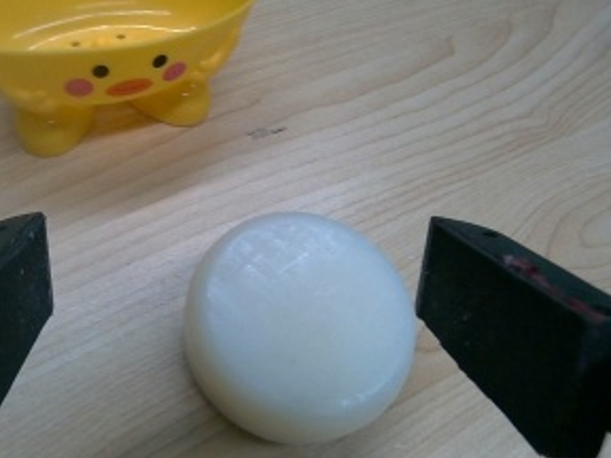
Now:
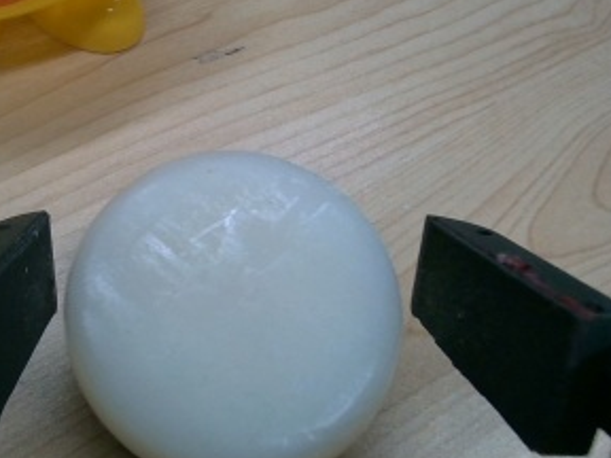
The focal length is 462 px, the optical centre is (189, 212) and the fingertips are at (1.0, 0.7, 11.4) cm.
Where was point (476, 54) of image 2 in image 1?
[460, 143]
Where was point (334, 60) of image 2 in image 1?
[354, 142]
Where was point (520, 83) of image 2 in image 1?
[494, 168]
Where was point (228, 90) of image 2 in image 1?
[275, 160]
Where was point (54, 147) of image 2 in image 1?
[146, 197]
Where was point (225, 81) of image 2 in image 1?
[273, 154]
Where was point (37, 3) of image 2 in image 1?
[147, 92]
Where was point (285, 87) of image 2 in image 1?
[318, 161]
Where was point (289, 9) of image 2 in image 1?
[319, 99]
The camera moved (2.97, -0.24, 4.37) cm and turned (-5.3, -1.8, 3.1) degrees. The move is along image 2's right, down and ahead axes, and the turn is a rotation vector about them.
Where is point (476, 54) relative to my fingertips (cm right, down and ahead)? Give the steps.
Same point in image 1: (460, 143)
Lens distortion: small
With the camera's turn undone = (460, 143) rotated by (5.3, 1.8, -3.1) degrees = (480, 81)
Disparity in y = 81 - 54 = 27 px
Pixels from centre = 81 - 212 = -131 px
Depth = (focal length * move down - pixels from centre * move ahead) / disparity = (462 * (-0.24) - (-131) * 4.37) / 27 = (-110.88 - (-572.47)) / 27 = 461.59 / 27 = 17.1 cm
Right of the camera = (x - centre x) * depth / focal length = (476 - 189) * 17.1 / 462 = 10.6 cm
Down from the camera = (y - centre y) * depth / focal length = (54 - 212) * 17.1 / 462 = -5.8 cm
Offset = (right, down, depth) - fingertips = (10.6, -5.8, 17.1) - (1.0, 0.7, 11.4) = (9.6, -6.5, 5.7) cm
If I closed now, would that point be between the fingertips? no
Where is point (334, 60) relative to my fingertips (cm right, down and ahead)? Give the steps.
Same point in image 1: (354, 142)
Lens distortion: small
With the camera's turn undone = (354, 142) rotated by (5.3, 1.8, -3.1) degrees = (369, 87)
Disparity in x = 369 - 334 = 35 px
Pixels from centre = 369 - 189 = 180 px
Depth = (focal length * move right - pixels from centre * move ahead) / disparity = (462 * 2.97 - 180 * 4.37) / 35 = (1372.14 - 786.6) / 35 = 585.54 / 35 = 16.7 cm
Right of the camera = (x - centre x) * depth / focal length = (334 - 189) * 16.7 / 462 = 5.2 cm
Down from the camera = (y - centre y) * depth / focal length = (60 - 212) * 16.7 / 462 = -5.5 cm
Offset = (right, down, depth) - fingertips = (5.2, -5.5, 16.7) - (1.0, 0.7, 11.4) = (4.2, -6.2, 5.3) cm
If I closed now, would that point be between the fingertips? no
